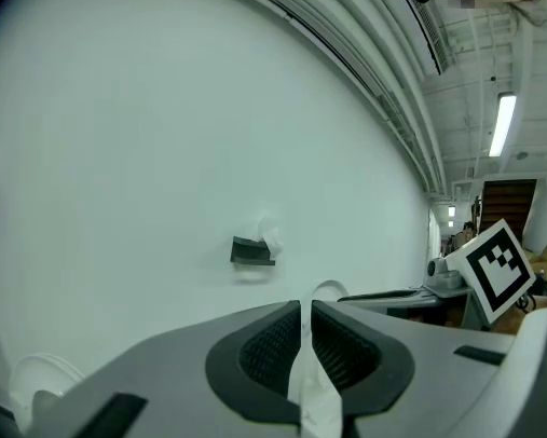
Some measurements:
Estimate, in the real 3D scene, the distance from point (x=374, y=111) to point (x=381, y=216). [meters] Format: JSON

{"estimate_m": 1.19}

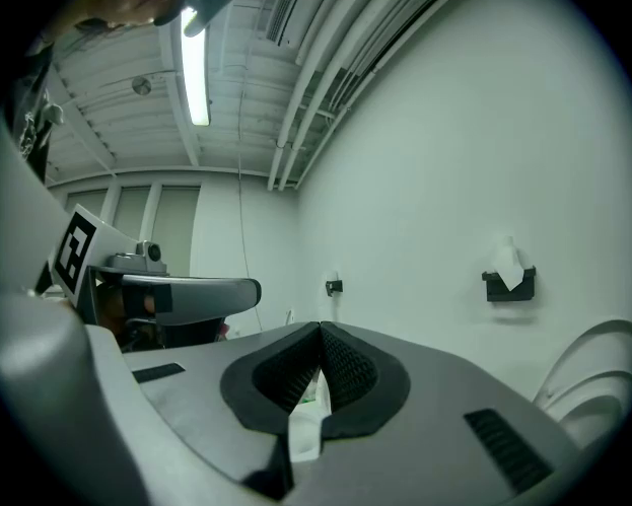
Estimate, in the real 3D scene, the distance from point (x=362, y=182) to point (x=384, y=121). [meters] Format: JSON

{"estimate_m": 0.45}

